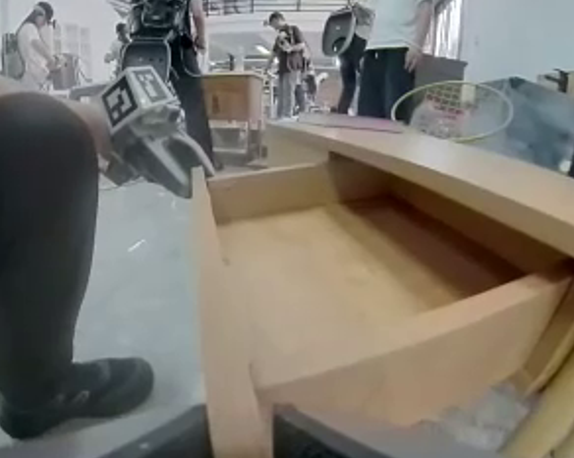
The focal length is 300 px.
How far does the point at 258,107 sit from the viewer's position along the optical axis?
2.515m

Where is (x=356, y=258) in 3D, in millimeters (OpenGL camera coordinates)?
(64, -26, -269)

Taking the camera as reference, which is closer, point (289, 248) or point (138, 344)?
point (289, 248)

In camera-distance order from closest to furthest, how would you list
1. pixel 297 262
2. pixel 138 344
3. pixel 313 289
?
pixel 313 289
pixel 297 262
pixel 138 344

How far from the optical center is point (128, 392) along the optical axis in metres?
0.473

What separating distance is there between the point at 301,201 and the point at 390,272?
0.688 feet

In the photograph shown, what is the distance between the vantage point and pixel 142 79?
1.170 ft

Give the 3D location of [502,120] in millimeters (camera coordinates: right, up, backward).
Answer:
(1092, 555, -1340)

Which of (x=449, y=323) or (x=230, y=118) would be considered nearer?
(x=449, y=323)

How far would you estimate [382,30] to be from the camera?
5.680 feet

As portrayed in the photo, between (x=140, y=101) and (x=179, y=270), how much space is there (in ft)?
2.310

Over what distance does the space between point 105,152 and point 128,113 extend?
79 millimetres

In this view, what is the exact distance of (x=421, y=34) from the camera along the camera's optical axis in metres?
1.634

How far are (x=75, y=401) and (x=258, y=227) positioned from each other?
18.88 inches

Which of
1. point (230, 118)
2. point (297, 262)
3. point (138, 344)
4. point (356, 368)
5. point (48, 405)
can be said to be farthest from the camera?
point (230, 118)

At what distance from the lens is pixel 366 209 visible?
38.7 centimetres

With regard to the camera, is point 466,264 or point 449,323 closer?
point 449,323

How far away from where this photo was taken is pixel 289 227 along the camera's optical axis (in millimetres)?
355

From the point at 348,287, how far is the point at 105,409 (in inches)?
21.20

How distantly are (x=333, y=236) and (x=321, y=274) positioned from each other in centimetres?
7.4

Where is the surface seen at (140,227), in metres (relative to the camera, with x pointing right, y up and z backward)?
(-0.676, 0.018, -1.276)

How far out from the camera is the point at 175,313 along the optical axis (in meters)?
0.749

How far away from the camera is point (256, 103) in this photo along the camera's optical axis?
7.997 ft
